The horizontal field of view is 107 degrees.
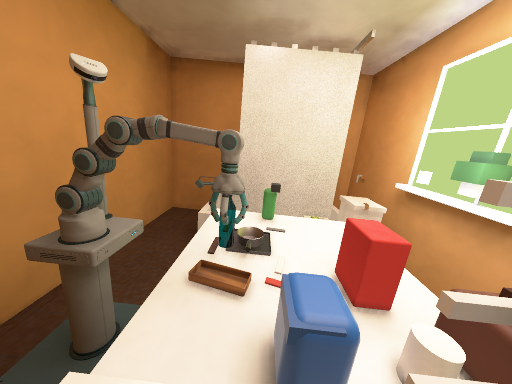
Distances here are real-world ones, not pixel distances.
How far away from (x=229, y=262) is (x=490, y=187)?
82.8cm

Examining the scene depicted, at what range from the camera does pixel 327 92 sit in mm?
2027

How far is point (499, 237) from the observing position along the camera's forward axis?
127.3 cm

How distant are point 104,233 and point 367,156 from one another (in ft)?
10.866

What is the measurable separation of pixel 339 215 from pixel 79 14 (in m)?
3.191

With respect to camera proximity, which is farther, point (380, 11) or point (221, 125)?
point (221, 125)

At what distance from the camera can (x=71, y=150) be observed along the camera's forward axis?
1.668 m

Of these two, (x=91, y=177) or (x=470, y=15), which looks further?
(x=470, y=15)

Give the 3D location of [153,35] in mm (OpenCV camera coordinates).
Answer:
(-1341, -2048, 2493)

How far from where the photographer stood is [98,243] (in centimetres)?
79.8

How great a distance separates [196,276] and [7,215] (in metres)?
1.585

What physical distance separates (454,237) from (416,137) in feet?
3.569

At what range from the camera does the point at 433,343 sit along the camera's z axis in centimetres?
40.8

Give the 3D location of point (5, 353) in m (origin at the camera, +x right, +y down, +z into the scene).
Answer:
(-1.517, 0.978, 1.154)

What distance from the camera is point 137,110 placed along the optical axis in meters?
2.460

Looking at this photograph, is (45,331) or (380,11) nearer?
(45,331)

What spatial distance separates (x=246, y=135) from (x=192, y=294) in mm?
1823

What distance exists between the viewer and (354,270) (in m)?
0.671

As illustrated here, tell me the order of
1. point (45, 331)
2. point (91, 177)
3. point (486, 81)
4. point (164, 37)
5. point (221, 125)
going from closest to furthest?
1. point (91, 177)
2. point (45, 331)
3. point (486, 81)
4. point (164, 37)
5. point (221, 125)

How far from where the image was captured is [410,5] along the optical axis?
1586mm

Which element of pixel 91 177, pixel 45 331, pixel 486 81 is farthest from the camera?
pixel 486 81

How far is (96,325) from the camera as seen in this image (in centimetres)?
91.0

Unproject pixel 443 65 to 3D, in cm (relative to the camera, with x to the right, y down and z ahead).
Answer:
(179.4, -121.0, 182.3)
